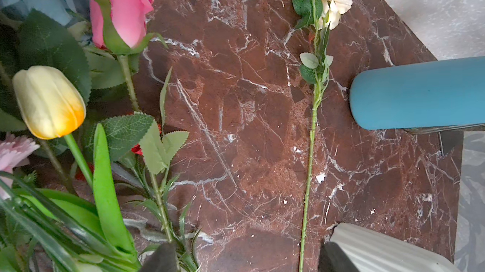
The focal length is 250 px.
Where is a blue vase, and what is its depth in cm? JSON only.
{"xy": [477, 90], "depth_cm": 29.6}
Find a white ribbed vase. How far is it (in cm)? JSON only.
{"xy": [413, 271], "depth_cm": 30.0}
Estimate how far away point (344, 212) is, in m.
0.42
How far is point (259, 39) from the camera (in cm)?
34.4
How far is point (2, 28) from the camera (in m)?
0.17
